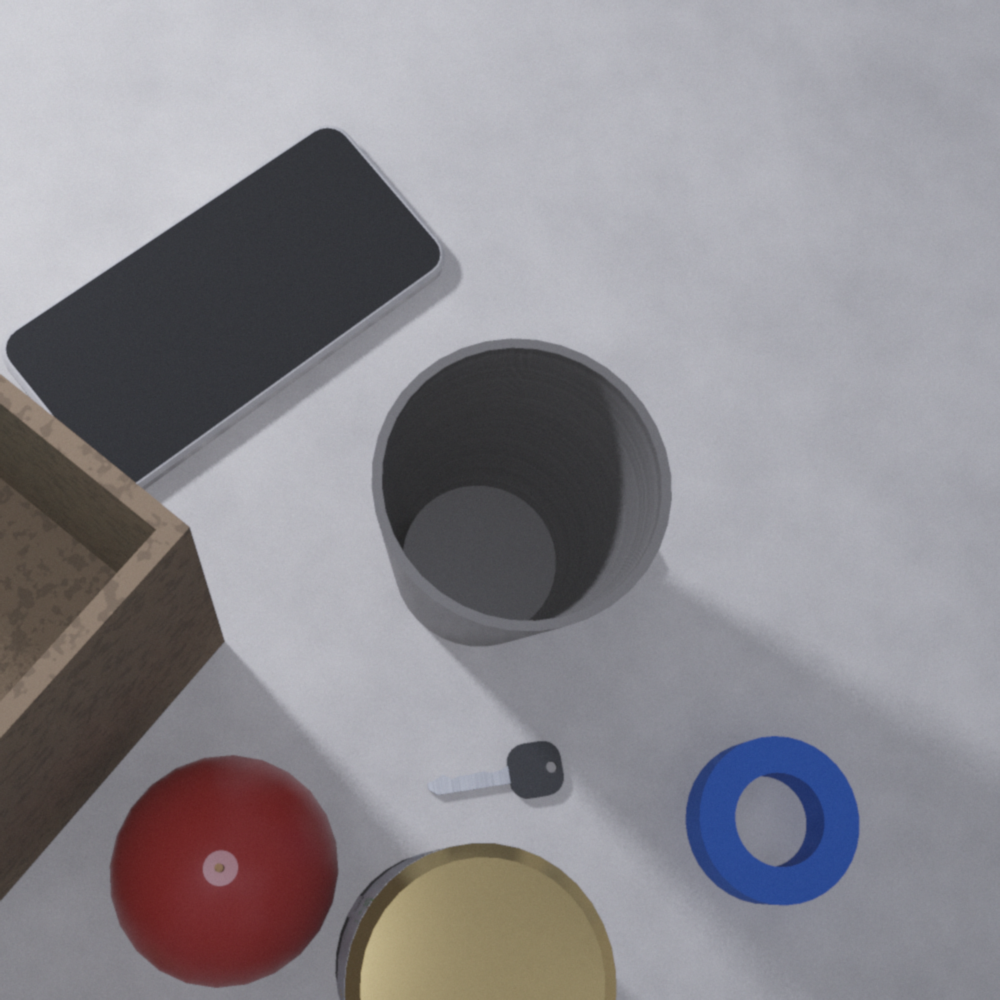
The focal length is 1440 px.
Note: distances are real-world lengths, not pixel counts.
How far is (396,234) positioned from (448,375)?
0.435 feet

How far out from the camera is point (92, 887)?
48.1cm

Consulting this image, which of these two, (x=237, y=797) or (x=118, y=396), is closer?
(x=237, y=797)

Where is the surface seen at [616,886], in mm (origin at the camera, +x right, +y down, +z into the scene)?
(41, 135, 504)

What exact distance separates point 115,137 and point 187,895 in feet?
0.953

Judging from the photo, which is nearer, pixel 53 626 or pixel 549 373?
pixel 549 373

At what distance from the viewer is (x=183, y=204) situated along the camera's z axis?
0.548 meters

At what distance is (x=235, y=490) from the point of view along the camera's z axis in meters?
0.522

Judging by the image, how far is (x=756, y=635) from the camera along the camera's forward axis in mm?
535

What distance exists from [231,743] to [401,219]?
20.6cm

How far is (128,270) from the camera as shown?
53.0cm

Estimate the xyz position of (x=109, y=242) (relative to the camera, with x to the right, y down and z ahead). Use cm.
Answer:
(-14.6, -9.7, 54.0)

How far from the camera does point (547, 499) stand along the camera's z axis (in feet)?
1.696

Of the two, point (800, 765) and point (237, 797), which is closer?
point (237, 797)

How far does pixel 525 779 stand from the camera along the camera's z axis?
50.6 centimetres

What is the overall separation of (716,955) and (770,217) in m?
0.286

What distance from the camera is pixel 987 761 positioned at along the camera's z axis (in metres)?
0.534
